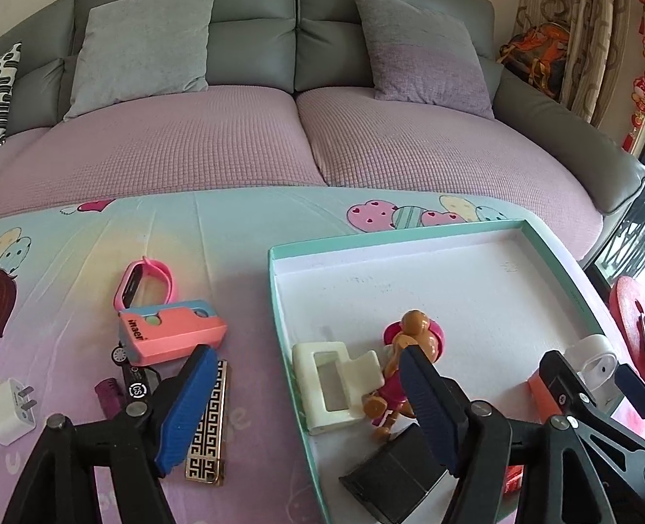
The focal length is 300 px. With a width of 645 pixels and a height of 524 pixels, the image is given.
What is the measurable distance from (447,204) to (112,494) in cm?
43.1

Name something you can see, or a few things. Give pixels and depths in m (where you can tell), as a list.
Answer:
- cream holder (332, 384): 0.162 m
- pink watch (142, 284): 0.218 m
- white plug (10, 406)
- patterned phone case (208, 423)
- teal-rimmed white tray (527, 228): 0.288 m
- black box (395, 477): 0.124 m

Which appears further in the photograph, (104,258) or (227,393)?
(104,258)

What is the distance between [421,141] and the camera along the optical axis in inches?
18.96

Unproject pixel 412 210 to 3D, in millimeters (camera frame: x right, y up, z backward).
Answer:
(102, 58, -325)

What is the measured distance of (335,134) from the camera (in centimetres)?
50.2

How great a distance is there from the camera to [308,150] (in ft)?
1.586

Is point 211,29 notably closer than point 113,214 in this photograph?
No

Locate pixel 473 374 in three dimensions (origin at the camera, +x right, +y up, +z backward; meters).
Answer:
(0.115, -0.083, -0.194)

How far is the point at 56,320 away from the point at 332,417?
236 millimetres

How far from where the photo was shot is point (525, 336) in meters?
0.219

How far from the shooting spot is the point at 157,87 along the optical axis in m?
0.549

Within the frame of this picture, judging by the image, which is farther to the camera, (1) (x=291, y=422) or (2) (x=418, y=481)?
(1) (x=291, y=422)

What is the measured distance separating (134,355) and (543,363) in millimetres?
239

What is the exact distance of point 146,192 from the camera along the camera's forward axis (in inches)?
13.27

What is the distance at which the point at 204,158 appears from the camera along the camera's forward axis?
381 mm

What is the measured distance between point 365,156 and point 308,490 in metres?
0.431

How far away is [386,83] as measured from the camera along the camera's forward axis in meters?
0.642
